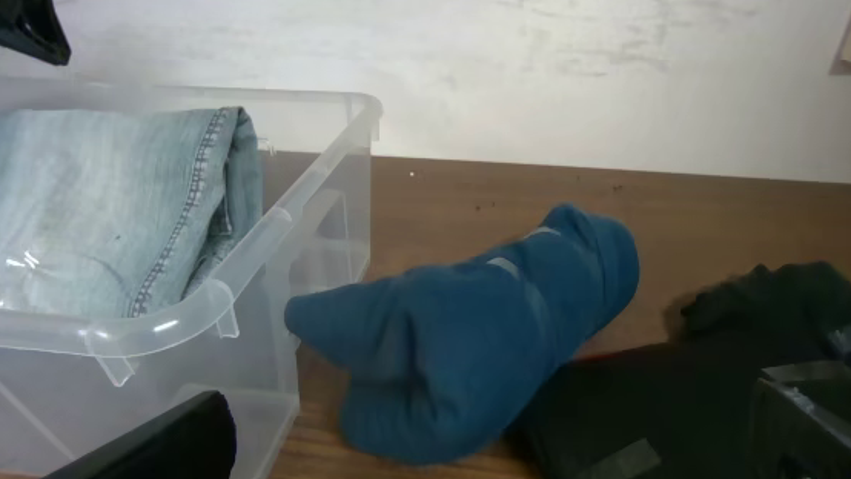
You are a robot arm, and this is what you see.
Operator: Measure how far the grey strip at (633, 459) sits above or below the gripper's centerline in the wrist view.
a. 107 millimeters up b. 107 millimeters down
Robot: b
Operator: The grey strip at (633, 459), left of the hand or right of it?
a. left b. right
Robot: b
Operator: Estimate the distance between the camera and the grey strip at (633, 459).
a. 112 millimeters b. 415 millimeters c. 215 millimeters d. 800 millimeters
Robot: c
